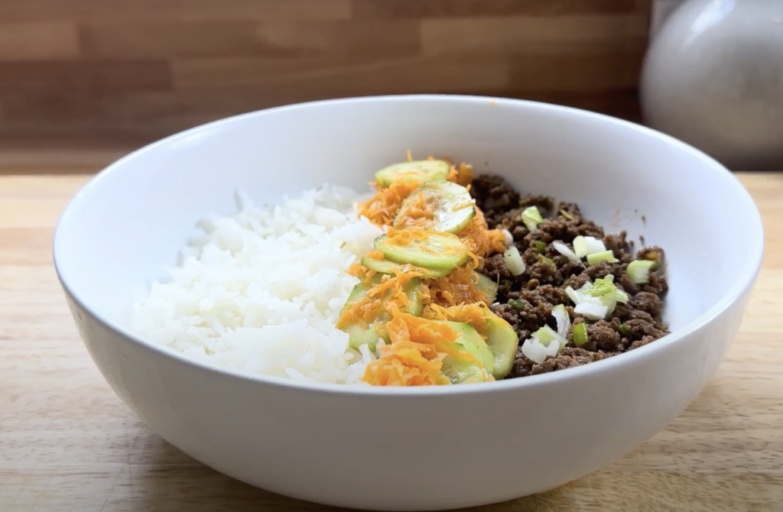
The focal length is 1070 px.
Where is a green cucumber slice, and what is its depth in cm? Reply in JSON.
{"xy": [427, 251], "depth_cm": 38.3}
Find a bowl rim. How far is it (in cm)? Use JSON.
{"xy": [447, 390], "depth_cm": 27.2}
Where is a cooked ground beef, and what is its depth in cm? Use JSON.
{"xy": [564, 273], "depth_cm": 39.8}
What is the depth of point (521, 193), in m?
0.451
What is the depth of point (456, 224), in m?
0.403
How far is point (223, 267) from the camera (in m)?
0.396
